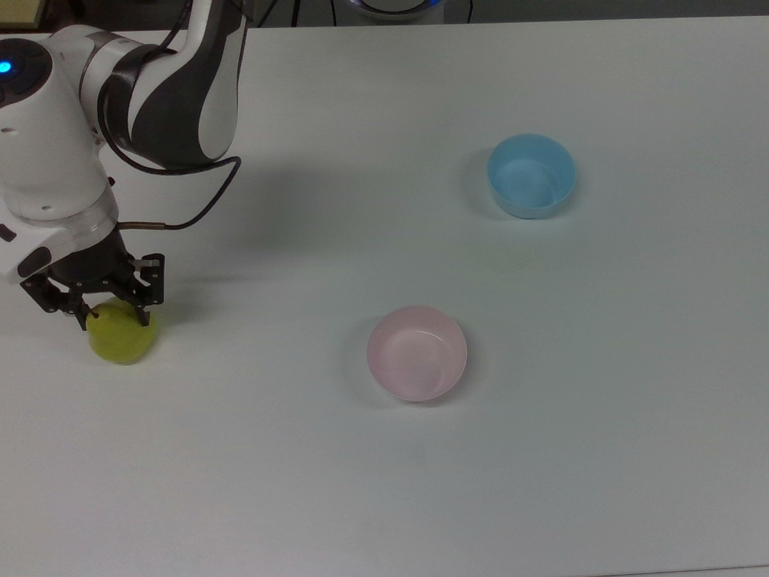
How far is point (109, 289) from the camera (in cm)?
75.6
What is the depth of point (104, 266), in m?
0.71
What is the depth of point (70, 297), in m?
0.76
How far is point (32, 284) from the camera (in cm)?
73.7
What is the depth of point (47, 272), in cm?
73.4
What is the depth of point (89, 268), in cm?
69.8
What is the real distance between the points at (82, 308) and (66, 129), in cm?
29.2
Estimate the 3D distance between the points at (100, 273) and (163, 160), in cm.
15.9
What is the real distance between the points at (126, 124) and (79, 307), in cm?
27.8
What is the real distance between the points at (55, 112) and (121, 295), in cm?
26.0
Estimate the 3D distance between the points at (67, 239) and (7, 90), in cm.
15.0
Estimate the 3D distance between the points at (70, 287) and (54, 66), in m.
0.28
